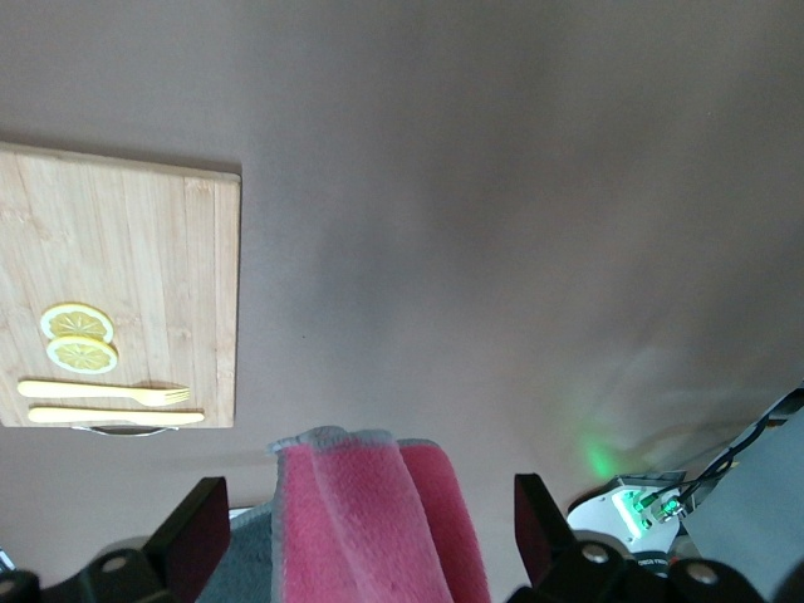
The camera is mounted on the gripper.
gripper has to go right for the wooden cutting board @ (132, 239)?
no
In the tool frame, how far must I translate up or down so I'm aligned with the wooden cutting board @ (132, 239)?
up by 9 centimetres
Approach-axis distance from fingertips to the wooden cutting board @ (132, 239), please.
26 centimetres
